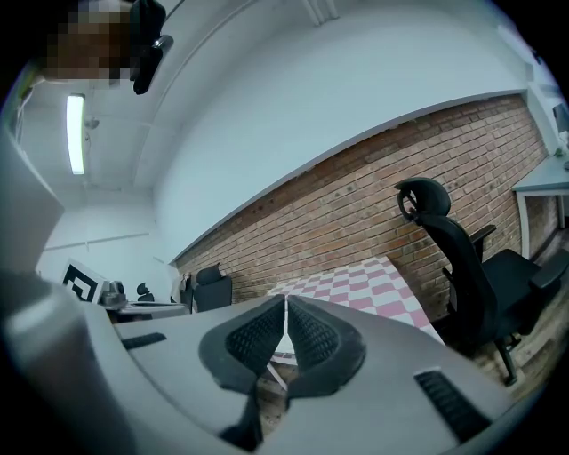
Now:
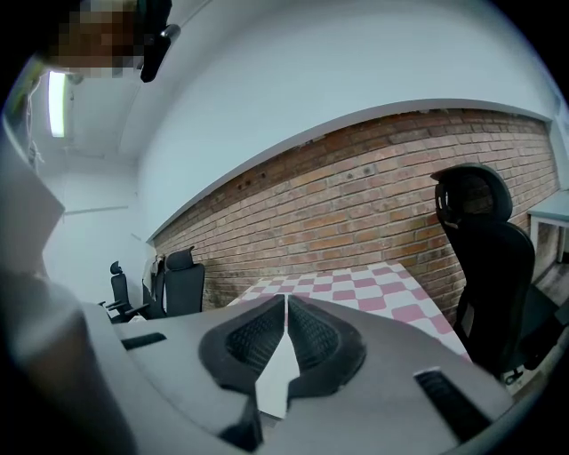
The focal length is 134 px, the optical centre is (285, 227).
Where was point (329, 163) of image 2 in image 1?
[321, 187]
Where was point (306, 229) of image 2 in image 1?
[309, 239]
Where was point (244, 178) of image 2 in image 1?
[256, 204]
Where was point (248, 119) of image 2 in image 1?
[255, 159]
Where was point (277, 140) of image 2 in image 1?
[280, 176]
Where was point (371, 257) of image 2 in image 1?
[363, 254]
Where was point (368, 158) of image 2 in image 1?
[349, 178]
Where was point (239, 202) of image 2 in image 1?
[255, 223]
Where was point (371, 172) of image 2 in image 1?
[353, 189]
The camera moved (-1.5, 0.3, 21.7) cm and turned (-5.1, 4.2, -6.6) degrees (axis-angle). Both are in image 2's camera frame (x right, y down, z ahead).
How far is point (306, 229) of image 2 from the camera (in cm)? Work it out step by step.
Same point in image 1: (309, 239)
Lens distortion: small
Without the rotation = (309, 239) rotated by (5.1, -4.2, 6.6) degrees = (298, 229)
Shift in x = 298 - 306 = -8 px, too small to triangulate
Depth ≈ 70.2 cm
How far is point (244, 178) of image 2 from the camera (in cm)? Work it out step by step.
Same point in image 1: (256, 204)
Lens distortion: small
Without the rotation = (256, 204) rotated by (5.1, -4.2, 6.6) degrees = (249, 187)
Shift in y = 187 - 178 = 9 px, too small to triangulate
Depth ≈ 81.7 cm
